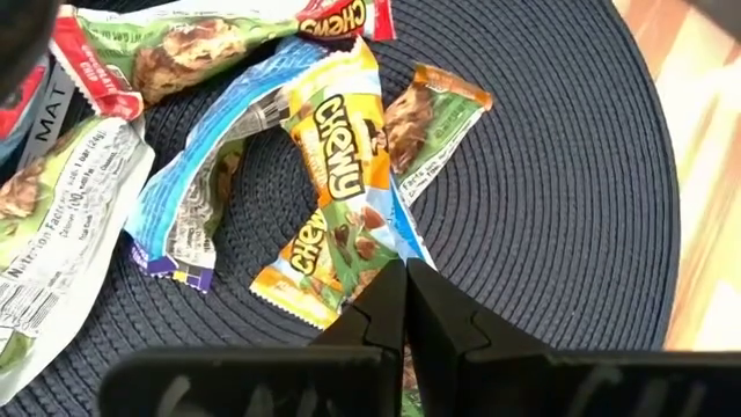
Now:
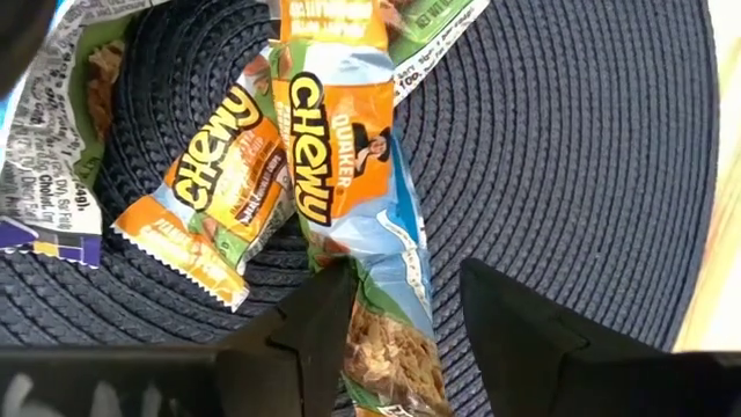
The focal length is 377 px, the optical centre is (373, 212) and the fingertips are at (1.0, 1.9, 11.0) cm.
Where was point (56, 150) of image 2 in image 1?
[198, 213]
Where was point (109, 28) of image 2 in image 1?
[236, 142]
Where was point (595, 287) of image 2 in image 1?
[572, 337]
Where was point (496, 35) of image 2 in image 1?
[493, 144]
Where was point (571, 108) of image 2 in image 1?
[551, 197]
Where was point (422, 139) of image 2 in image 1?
[434, 217]
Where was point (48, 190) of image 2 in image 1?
[191, 237]
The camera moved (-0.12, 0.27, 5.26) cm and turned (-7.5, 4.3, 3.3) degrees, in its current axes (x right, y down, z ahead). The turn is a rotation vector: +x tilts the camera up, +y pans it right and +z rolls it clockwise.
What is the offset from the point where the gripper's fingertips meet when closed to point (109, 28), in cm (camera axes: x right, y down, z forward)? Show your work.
Same point in image 1: (236, 142)
Lens distortion: small
With the camera's turn undone = (236, 142) rotated by (7.5, -4.3, -3.3) degrees = (192, 96)
Disparity in x = 192 − 109 = 83 px
Pixels from centre = 192 − 373 = -181 px
Depth = (focal length × move right − pixels from centre × move ahead) / disparity = (377 × (-0.12) − (-181) × 5.26) / 83 = (-45.24 − (-952.06)) / 83 = 906.82 / 83 = 10.9 cm
Right of the camera ≈ -7.8 cm
Down from the camera ≈ -5.4 cm
From the fingertips = (right, down, depth) − fingertips = (-7.8, -5.4, 10.9) − (1.0, 1.9, 11.0) = (-8.8, -7.3, -0.1) cm
Between the fingers? no
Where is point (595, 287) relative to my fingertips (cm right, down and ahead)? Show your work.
Same point in image 1: (572, 337)
Lens distortion: small
With the camera's turn undone = (572, 337) rotated by (7.5, -4.3, -3.3) degrees = (537, 271)
Disparity in x = 537 − 595 = -58 px
Pixels from centre = 537 − 373 = 164 px
Depth = (focal length × move right − pixels from centre × move ahead) / disparity = (377 × (-0.12) − 164 × 5.26) / (-58) = (-45.24 − 862.64) / (-58) = -907.88 / (-58) = 15.7 cm
Right of the camera ≈ 9.4 cm
Down from the camera ≈ 3.2 cm
From the fingertips = (right, down, depth) − fingertips = (9.4, 3.2, 15.7) − (1.0, 1.9, 11.0) = (8.4, 1.3, 4.7) cm
Between the fingers? no
